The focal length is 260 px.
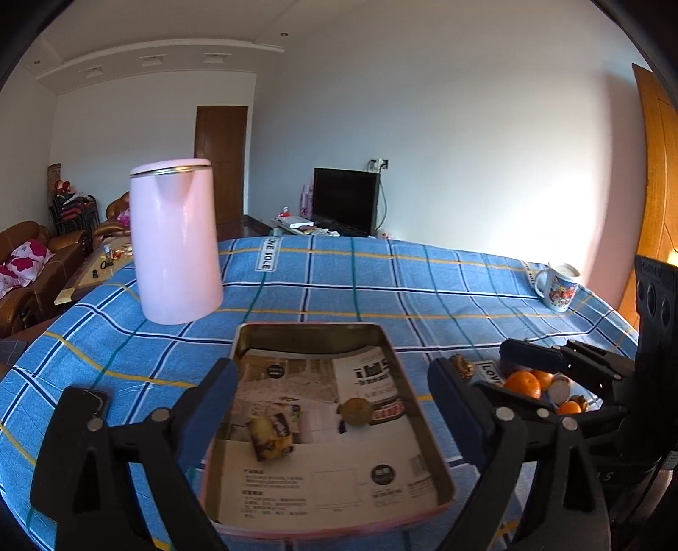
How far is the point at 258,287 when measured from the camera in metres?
0.418

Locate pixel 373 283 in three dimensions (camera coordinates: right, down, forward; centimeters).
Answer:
(7.3, -1.2, 44.9)

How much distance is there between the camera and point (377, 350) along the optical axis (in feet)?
0.900

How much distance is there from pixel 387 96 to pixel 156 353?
203.1 centimetres

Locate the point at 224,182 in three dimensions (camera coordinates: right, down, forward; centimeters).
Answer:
(-178.2, -179.1, 379.1)

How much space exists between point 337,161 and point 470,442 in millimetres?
2361

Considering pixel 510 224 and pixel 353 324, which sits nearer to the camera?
pixel 353 324

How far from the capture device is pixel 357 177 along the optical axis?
169.9 centimetres

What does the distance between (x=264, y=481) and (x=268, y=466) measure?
0.014 meters

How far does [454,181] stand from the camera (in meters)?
1.302

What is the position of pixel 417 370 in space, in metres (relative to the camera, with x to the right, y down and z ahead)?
(0.097, 0.091, 0.271)

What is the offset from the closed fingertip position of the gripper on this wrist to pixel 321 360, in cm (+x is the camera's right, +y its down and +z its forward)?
(-1.0, 4.2, 14.7)

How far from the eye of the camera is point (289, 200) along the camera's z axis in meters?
2.920

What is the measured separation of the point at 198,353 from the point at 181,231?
0.149 m

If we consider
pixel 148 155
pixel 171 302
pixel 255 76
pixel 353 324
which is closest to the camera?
pixel 353 324

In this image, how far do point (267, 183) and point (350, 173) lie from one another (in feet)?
6.845

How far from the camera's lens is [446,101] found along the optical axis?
1.143m

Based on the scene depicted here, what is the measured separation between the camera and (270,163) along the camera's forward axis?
3211 millimetres

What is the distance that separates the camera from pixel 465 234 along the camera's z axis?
1338 mm

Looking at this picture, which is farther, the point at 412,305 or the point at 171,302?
the point at 412,305

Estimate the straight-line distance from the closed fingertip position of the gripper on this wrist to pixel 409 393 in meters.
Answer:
0.103

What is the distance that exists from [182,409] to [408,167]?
178.8 centimetres

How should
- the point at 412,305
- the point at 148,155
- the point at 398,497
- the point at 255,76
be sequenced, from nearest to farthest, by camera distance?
the point at 398,497, the point at 412,305, the point at 148,155, the point at 255,76

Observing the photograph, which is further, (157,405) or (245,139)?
(245,139)

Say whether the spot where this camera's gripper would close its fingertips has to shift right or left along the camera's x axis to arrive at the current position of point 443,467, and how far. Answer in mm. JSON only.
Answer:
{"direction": "right", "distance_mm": 76}

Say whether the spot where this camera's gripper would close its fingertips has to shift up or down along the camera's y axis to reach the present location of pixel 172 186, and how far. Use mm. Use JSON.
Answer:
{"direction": "up", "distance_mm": 155}

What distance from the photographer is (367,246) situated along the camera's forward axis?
0.499 m
